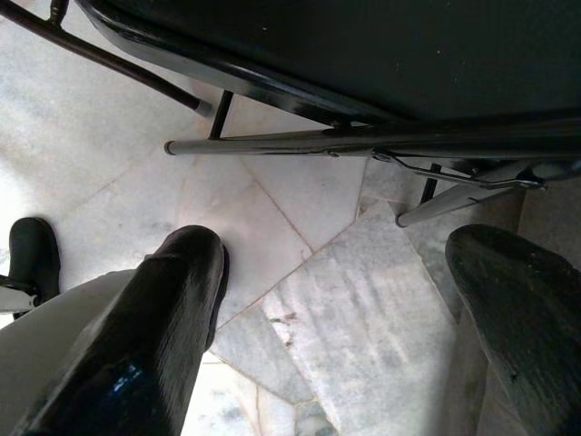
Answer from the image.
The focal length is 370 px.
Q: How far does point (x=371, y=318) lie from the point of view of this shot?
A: 65.0 cm
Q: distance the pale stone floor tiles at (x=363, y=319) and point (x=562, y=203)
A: 35.9 cm
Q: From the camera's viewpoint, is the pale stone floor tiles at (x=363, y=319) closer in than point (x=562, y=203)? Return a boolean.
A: False
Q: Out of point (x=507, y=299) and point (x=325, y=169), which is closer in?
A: Point (x=507, y=299)
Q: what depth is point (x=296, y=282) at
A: 64.2 cm
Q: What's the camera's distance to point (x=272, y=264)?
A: 64.1 cm
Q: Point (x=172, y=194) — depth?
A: 62.8 cm
